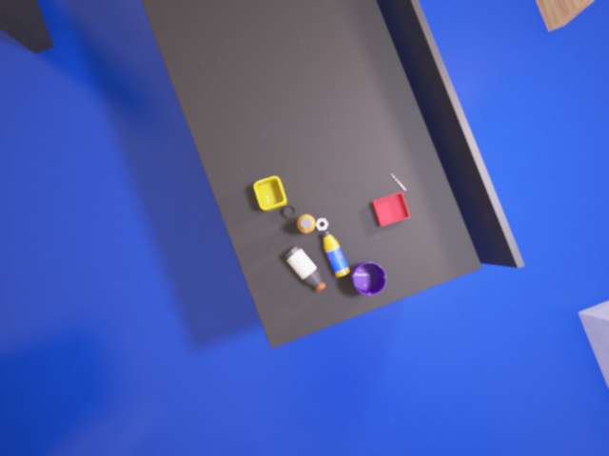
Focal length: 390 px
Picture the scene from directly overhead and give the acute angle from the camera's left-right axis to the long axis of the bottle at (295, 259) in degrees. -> 50
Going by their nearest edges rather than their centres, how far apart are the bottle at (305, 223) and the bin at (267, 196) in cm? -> 6.4
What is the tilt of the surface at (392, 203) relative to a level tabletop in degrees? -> 0
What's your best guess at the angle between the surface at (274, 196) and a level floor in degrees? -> 0
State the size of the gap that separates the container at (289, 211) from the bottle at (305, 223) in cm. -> 2.1
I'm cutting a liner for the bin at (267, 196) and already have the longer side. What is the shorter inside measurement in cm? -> 6.9
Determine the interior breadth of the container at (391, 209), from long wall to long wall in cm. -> 7.5
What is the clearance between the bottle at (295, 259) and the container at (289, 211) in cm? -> 8.9
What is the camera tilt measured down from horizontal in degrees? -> 88
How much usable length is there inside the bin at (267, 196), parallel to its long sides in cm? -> 7.7
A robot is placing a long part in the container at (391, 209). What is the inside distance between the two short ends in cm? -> 8.7
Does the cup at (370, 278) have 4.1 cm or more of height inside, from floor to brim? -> yes
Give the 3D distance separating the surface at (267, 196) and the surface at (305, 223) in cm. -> 18.4
